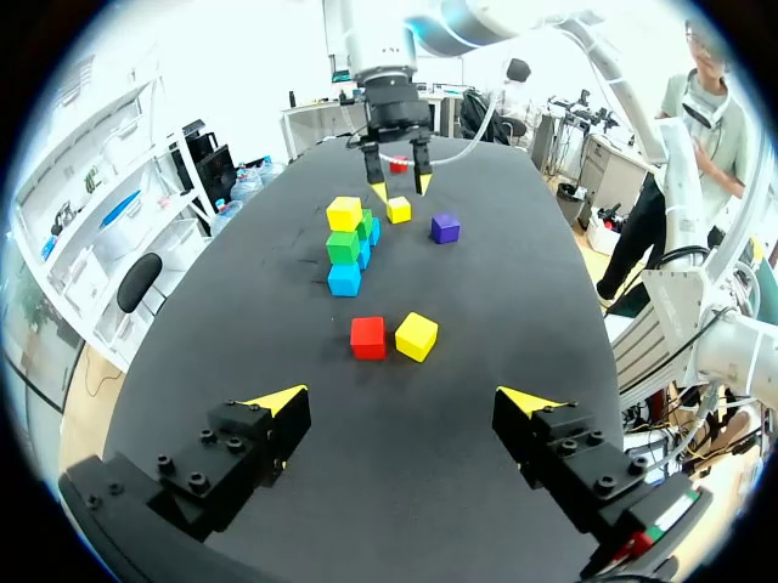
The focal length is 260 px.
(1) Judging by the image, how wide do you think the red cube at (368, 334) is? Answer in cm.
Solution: 3.2 cm.
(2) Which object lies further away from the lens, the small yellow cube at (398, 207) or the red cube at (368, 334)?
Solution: The small yellow cube.
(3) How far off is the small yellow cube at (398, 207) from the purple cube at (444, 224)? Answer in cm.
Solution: 8.2 cm.
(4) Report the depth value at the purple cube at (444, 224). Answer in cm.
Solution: 34.4 cm.
